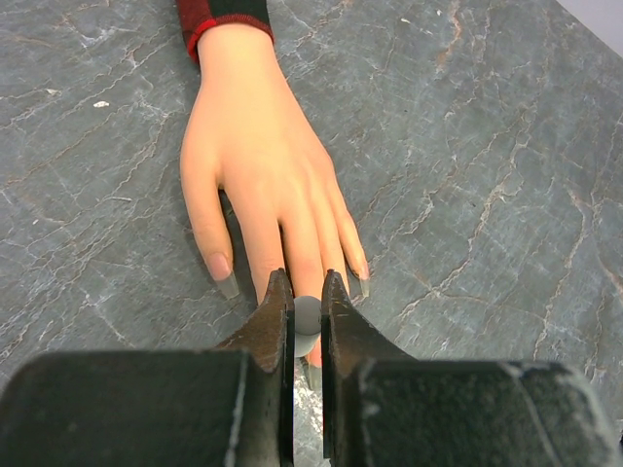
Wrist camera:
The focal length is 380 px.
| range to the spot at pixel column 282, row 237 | 19.8 cm |
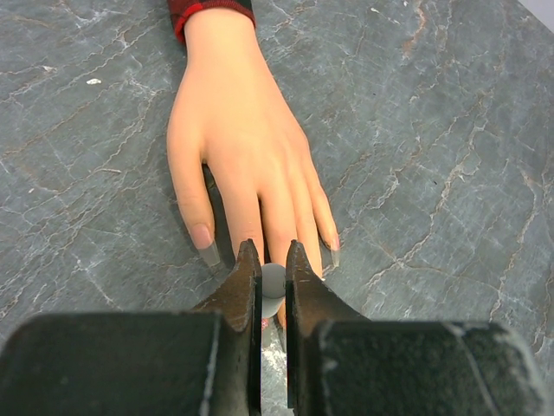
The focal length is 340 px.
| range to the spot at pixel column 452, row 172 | 27.1 cm |
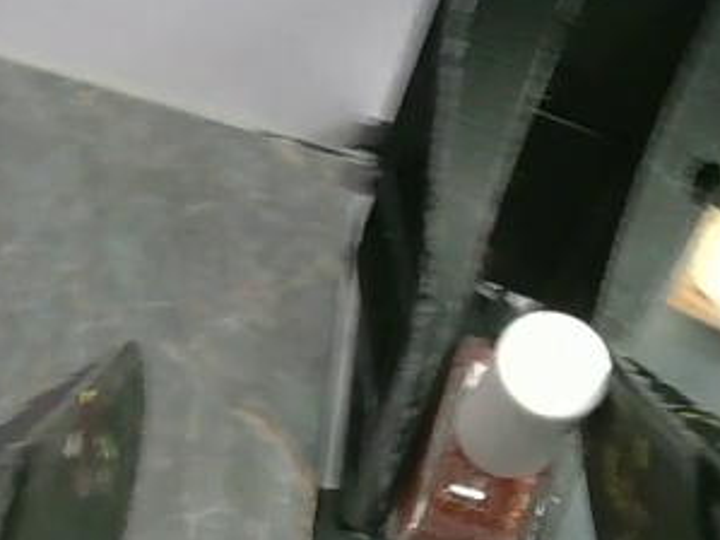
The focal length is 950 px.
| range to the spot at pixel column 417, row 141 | 18.6 cm |
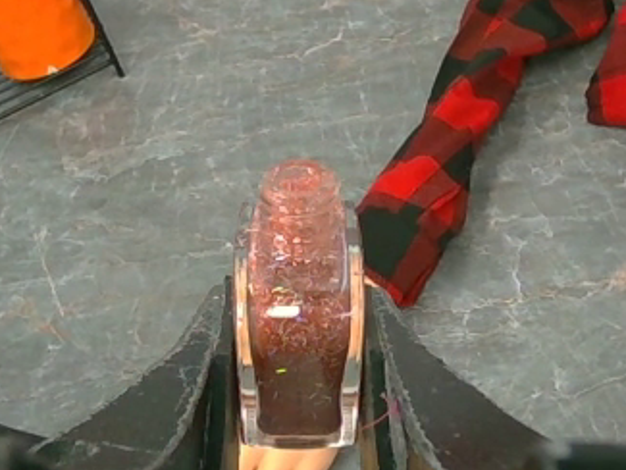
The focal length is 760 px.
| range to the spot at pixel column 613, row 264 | 44.1 cm |
